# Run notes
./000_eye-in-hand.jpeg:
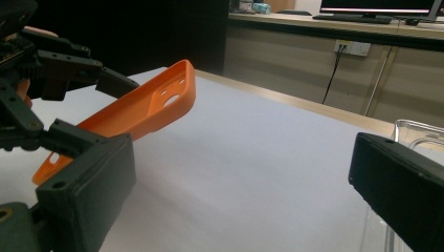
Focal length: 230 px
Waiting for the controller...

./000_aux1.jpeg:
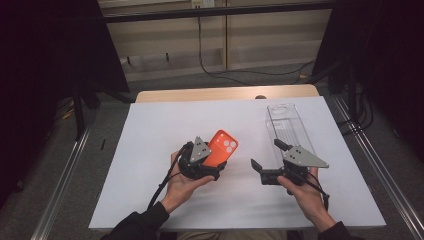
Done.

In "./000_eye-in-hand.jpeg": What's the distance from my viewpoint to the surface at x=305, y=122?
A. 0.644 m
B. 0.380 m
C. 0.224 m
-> B
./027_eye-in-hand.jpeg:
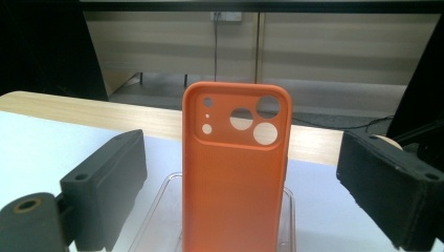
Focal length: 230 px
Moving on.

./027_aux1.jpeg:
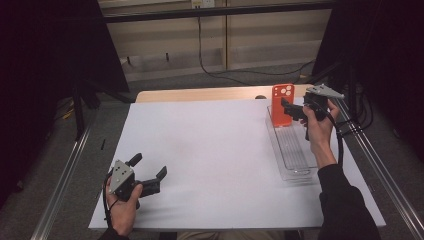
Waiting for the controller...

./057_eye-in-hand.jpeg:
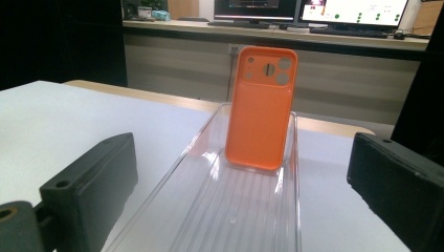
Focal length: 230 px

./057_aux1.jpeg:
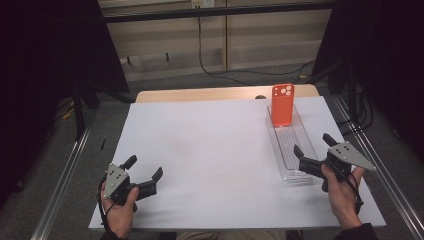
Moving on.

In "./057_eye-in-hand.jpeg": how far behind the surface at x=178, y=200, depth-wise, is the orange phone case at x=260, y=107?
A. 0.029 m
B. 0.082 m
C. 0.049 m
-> C
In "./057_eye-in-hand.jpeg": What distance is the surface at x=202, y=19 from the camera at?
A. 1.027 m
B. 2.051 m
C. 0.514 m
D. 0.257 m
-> B
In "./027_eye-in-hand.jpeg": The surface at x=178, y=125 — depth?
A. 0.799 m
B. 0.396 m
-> B
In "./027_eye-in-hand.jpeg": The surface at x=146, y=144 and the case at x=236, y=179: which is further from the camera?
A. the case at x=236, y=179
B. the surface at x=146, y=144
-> B
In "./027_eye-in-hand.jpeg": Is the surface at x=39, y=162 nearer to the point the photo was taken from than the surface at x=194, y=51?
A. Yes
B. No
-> A
